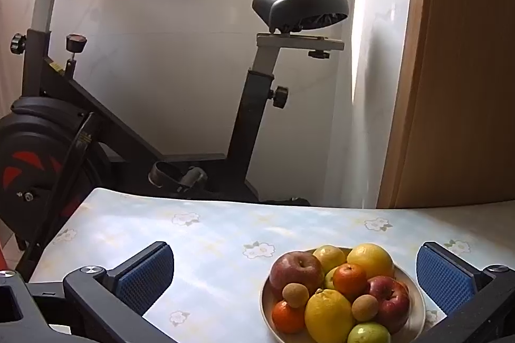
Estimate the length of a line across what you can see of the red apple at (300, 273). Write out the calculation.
True size ≈ 6.3 cm
Endpoints: (268, 278), (323, 270)
Size in the image = sqrt((323 - 268)^2 + (278 - 270)^2) = 56 px
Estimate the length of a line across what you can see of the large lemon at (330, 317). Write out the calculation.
True size ≈ 4.9 cm
Endpoints: (304, 323), (352, 313)
Size in the image = sqrt((352 - 304)^2 + (323 - 313)^2) = 49 px
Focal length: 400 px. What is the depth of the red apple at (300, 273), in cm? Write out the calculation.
Depth = focal length * true size / size in the image = 400 * 6.3 / 56 = 45.0 cm
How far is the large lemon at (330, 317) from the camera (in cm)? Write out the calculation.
Depth = focal length * true size / size in the image = 400 * 4.9 / 49 = 40.0 cm
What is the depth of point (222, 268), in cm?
50.5
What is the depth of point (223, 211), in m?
0.632
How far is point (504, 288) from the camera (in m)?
0.083
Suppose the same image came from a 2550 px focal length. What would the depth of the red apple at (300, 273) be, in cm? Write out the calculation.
Depth = focal length * true size / size in the image = 2550 * 6.3 / 56 = 286.9 cm
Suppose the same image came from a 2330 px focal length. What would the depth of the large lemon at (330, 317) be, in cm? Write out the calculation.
Depth = focal length * true size / size in the image = 2330 * 4.9 / 49 = 233.0 cm
